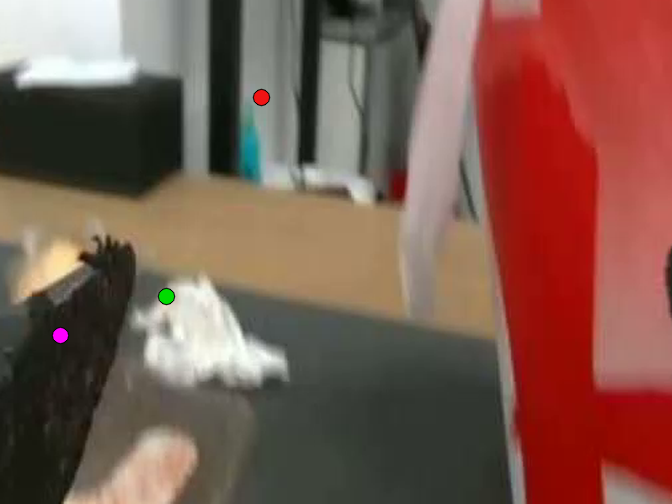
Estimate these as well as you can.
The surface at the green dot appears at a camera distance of 54.6 centimeters.
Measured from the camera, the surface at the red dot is 132.0 centimeters away.
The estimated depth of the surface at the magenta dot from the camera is 10.4 centimeters.
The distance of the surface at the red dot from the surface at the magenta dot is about 124.5 centimeters.
